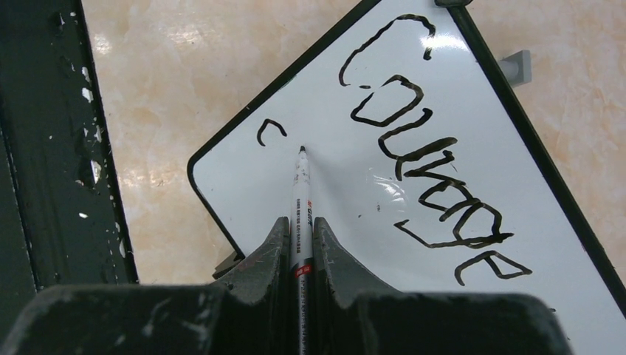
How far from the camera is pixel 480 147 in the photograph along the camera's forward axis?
14.2 centimetres

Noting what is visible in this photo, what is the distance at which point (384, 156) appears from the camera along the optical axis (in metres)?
0.17

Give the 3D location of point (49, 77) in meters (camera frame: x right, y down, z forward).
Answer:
(-0.205, -0.079, 0.244)

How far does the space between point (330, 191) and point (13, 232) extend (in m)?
0.24

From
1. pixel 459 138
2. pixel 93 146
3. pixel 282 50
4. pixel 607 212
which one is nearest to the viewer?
pixel 459 138

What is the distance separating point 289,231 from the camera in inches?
4.55

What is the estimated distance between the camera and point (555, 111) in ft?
1.20

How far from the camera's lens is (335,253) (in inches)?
3.72

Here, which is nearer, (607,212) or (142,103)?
(142,103)

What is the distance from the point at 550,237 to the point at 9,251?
345 millimetres

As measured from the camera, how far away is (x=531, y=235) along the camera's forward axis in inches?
5.75

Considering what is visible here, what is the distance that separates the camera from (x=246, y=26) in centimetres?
28.2

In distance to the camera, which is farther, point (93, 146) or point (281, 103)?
point (93, 146)

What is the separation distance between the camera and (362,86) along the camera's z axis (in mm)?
158

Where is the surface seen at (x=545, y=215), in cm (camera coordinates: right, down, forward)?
(10.3, 1.6, 14.0)

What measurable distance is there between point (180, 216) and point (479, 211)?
224 millimetres

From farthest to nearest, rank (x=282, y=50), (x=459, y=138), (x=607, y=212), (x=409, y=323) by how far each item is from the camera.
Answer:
(x=607, y=212) > (x=282, y=50) > (x=459, y=138) > (x=409, y=323)

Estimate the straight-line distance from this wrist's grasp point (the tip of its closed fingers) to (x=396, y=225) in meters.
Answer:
0.06

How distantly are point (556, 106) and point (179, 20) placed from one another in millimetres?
410

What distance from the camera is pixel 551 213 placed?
0.455 ft

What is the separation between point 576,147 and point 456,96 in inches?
13.36

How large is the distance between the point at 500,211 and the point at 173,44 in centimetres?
27.1

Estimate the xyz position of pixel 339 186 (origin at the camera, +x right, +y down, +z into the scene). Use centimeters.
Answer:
(1.5, 0.4, 18.6)

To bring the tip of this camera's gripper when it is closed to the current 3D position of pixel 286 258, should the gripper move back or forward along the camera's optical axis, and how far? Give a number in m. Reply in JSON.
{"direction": "back", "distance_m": 0.058}

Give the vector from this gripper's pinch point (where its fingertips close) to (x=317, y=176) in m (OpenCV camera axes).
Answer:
(0.006, -0.022, 0.042)

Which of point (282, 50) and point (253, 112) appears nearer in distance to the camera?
point (253, 112)

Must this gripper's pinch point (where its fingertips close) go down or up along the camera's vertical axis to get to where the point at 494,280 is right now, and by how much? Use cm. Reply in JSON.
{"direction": "down", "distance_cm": 3.2}
